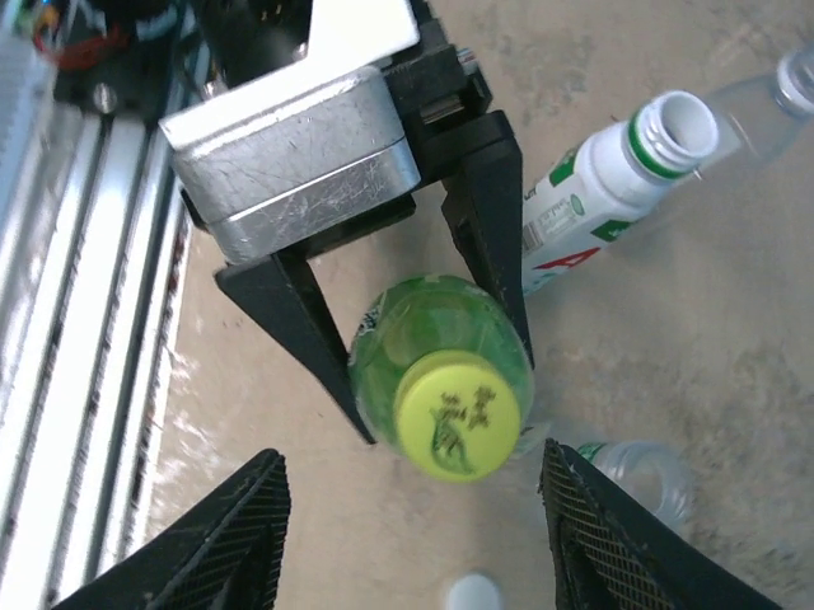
[request] If depth keying removed only the more distant of the white bottle at (608, 181) and the yellow cap at (455, 406), would the yellow cap at (455, 406) disappear from the picture?
[reply] No.
[request] Were the two exactly the same model, which would appear tinier in this gripper's view, the yellow cap at (455, 406) or the white bottle at (608, 181)?
[reply] The white bottle.
[request] Is the list [the white bottle at (608, 181), the yellow cap at (455, 406)] already sorted by image x from largest to smallest, with x growing rightward?
[reply] Yes.
[request] Suppose the picture is shown in a mirror. Does the white bottle at (608, 181) then appear on the right?
[reply] No.
